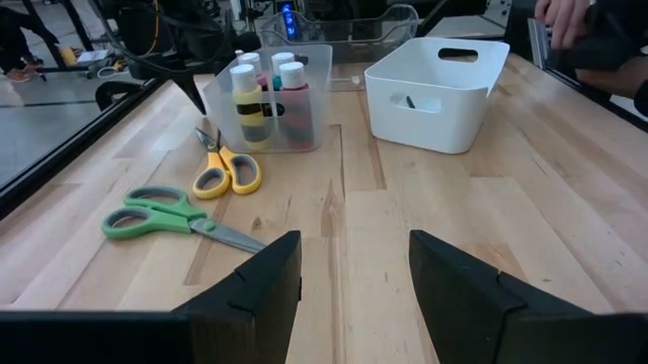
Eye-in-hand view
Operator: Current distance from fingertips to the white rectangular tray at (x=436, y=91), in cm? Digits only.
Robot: 27.3
